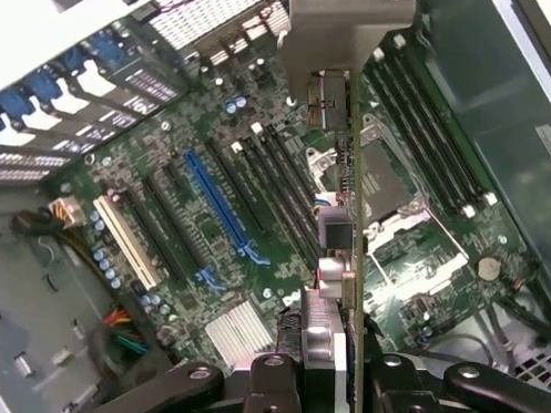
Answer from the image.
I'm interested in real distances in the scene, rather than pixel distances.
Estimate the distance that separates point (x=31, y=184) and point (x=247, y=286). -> About 19.5 centimeters
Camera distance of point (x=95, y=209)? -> About 37.8 centimeters
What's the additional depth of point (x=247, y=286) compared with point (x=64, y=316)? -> About 5.2 centimeters
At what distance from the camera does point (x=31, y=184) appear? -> About 36.7 centimeters
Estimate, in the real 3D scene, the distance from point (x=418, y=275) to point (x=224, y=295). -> About 16.4 centimeters
